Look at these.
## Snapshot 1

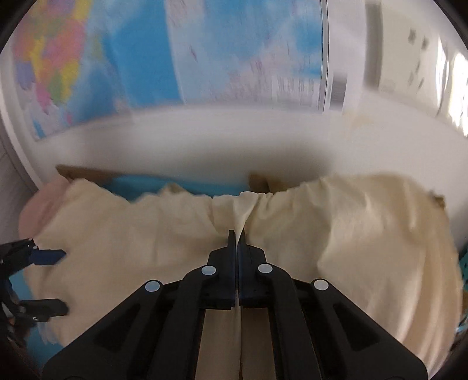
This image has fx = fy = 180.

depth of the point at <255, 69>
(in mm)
124

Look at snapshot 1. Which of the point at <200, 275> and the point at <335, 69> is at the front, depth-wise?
point at <200, 275>

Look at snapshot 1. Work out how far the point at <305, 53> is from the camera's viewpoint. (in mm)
102

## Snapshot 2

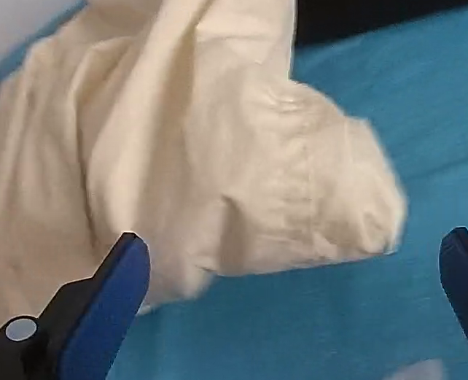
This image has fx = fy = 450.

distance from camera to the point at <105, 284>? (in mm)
94

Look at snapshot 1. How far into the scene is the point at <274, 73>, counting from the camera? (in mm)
122

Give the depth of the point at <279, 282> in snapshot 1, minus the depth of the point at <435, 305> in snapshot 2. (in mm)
-82

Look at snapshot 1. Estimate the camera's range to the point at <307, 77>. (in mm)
115

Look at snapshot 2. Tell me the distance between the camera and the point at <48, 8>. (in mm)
473

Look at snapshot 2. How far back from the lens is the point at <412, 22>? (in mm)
219

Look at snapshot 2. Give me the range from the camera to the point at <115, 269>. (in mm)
99

